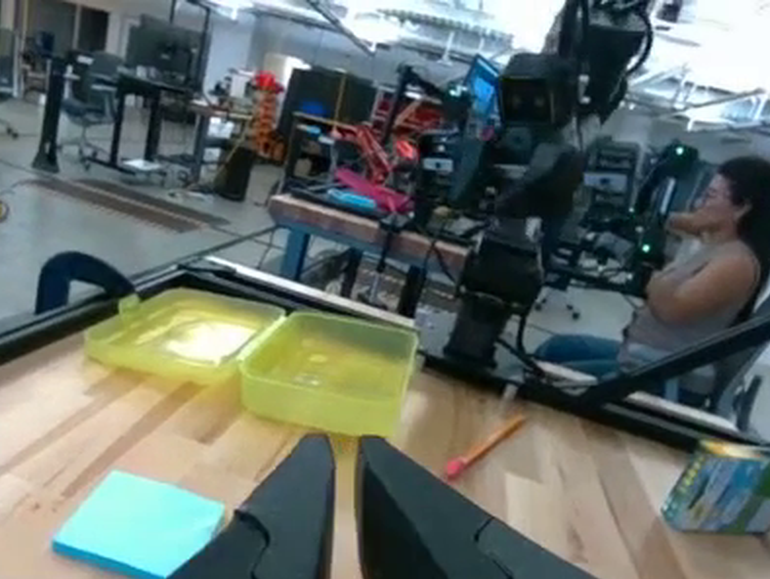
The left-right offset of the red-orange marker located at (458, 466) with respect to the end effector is 12.2 centimetres right.
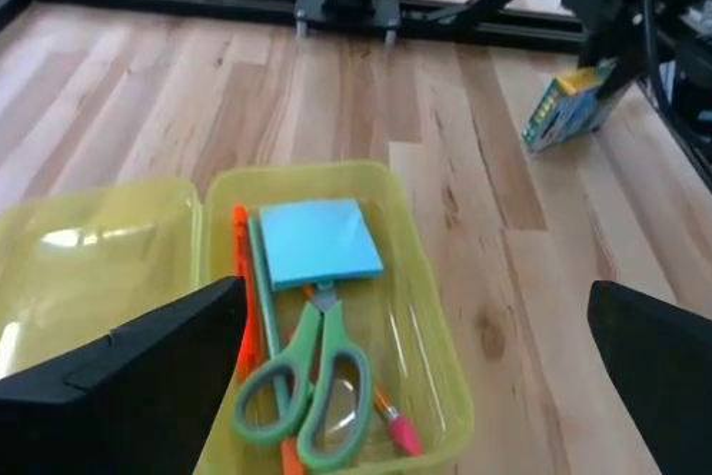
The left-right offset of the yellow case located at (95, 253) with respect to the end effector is 21.5 centimetres left.
